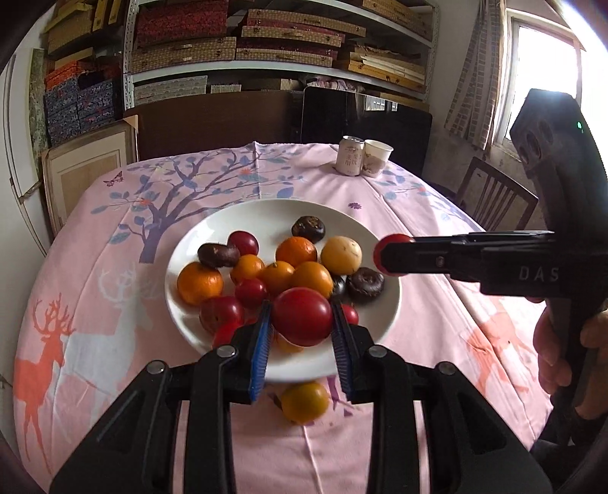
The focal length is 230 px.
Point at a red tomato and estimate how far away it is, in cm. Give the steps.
Location: (300, 314)
Endpoints: (271, 316), (332, 316)
Apparent size = 332 − 271 = 61 px
True size ≈ 2.9 cm
Distance from the camera = focal length × true size / apparent size = 230 × 2.9 / 61 = 10.9 cm
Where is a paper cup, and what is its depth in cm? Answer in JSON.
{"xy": [376, 153], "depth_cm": 51.7}
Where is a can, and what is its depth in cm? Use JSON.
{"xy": [349, 162], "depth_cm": 52.7}
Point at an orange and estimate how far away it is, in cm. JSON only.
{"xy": [199, 284], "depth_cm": 20.2}
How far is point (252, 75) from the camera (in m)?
1.012
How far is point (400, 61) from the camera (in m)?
1.069
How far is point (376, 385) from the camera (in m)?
0.066
